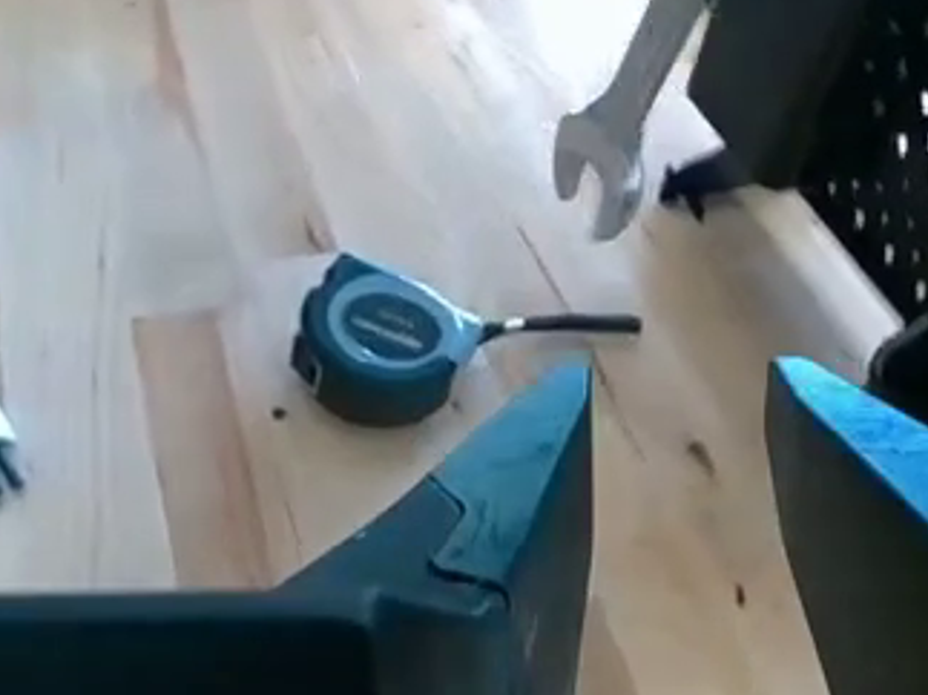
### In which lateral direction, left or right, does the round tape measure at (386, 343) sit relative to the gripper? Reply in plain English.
With respect to the fingers, the round tape measure at (386, 343) is located on the left.

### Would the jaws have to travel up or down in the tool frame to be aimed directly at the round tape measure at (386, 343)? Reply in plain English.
To aim directly at the round tape measure at (386, 343), the end effector must shift, in its own frame, down.

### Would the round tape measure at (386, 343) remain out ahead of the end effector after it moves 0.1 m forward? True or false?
true

